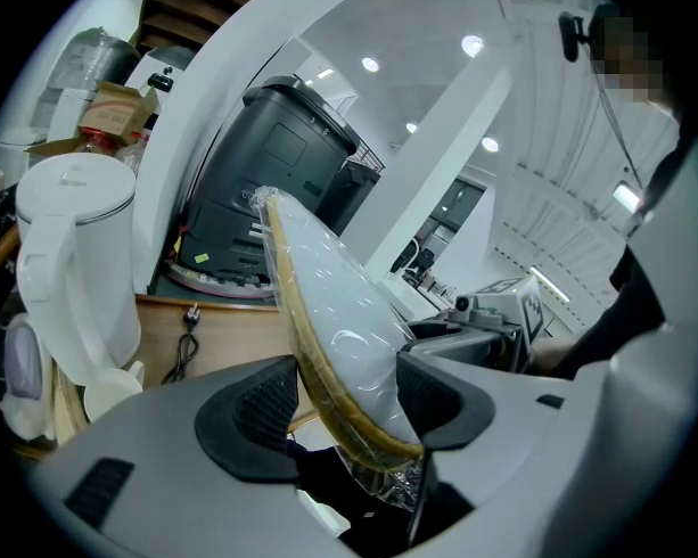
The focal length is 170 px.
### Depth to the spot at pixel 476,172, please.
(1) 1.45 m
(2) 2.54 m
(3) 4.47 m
(3) 4.47 m

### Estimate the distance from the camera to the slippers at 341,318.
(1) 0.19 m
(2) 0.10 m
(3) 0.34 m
(2) 0.10 m

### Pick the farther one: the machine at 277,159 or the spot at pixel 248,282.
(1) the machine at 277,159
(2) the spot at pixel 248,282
(2) the spot at pixel 248,282

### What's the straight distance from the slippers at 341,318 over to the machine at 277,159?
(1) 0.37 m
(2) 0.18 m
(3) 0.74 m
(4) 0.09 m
(3) 0.74 m

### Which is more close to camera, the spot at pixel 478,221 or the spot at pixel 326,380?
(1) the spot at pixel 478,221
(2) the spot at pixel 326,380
(2) the spot at pixel 326,380

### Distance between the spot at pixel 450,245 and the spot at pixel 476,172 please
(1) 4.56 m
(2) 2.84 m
(2) 2.84 m

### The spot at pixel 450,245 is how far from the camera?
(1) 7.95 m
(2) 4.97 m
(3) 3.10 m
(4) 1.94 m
(2) 4.97 m

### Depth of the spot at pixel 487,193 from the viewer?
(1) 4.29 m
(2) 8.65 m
(1) 4.29 m

